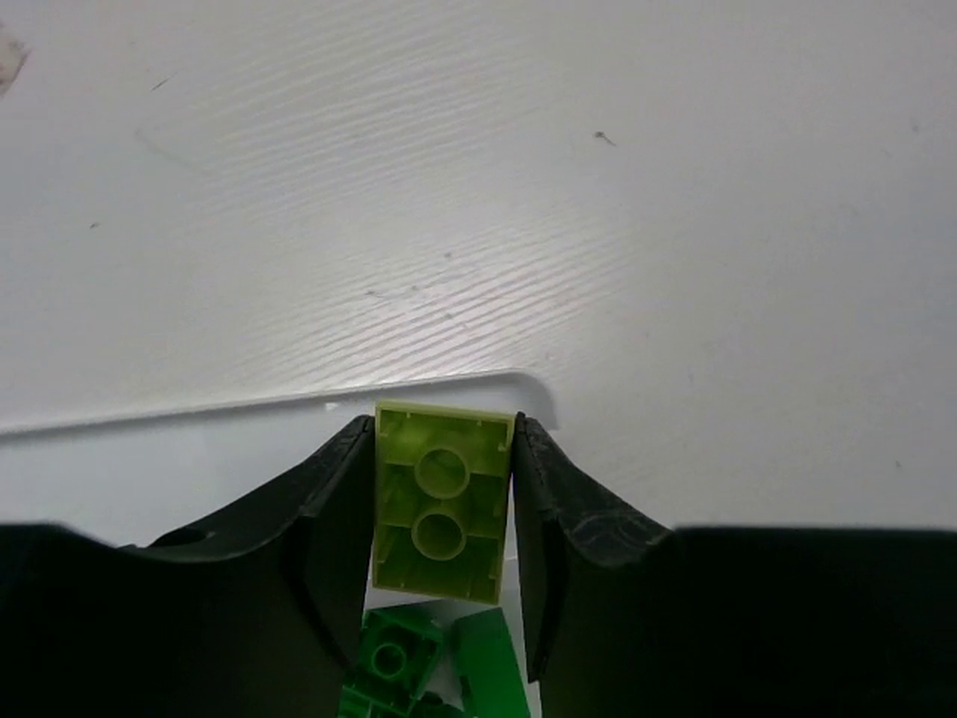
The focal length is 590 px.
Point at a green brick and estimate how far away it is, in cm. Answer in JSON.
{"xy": [443, 471], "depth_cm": 13.5}
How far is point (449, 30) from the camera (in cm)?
26.4
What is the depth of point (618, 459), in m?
0.257
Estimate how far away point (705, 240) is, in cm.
26.6
